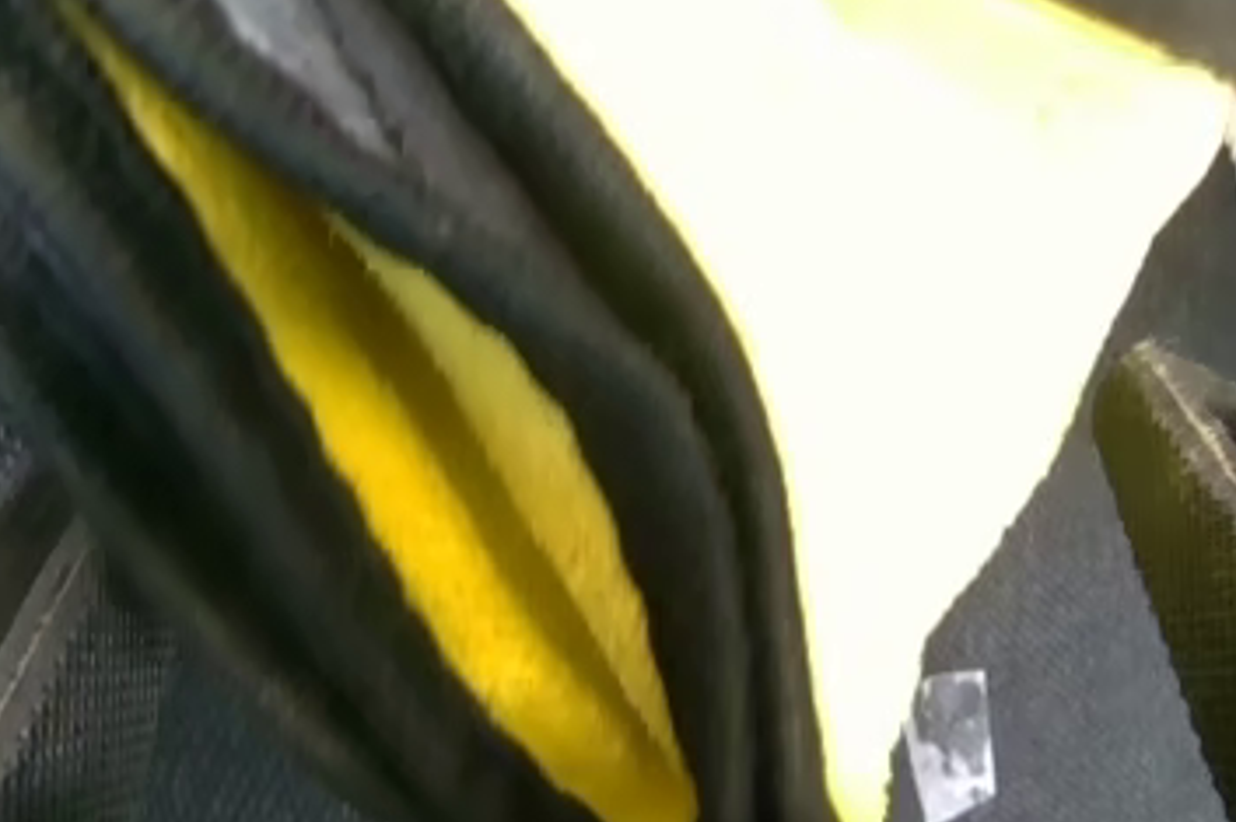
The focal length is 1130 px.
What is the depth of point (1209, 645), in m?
0.099
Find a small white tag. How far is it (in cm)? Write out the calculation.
Pixel: (950, 746)
Edge pixels: (942, 673), (957, 816)
Span in the image = sqrt((957 - 942)^2 + (816 - 673)^2) = 144 px
Physical span: about 2.4 cm
Depth = focal length * physical span / span in the image = 1130 * 2.4 / 144 = 18.8 cm
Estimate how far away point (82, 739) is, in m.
0.088
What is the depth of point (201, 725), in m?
0.130
